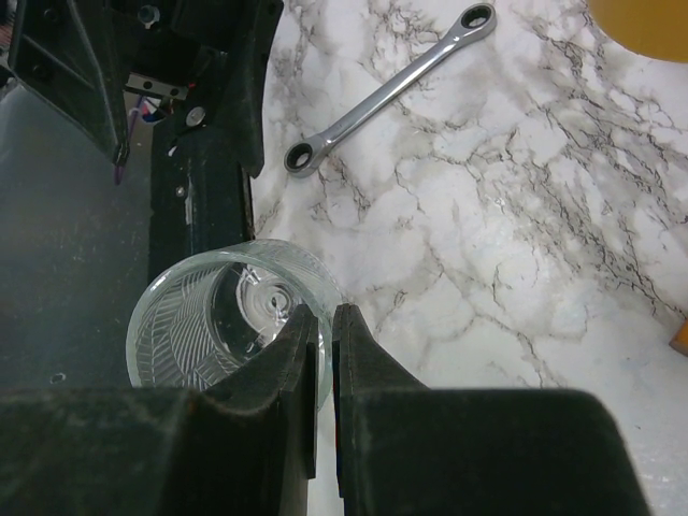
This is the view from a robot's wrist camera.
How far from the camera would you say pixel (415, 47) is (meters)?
0.401
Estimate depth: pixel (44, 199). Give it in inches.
24.3
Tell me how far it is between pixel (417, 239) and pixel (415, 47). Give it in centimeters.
20.0
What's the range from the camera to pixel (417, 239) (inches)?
13.0
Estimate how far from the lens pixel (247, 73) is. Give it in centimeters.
28.2
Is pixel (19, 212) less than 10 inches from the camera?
no
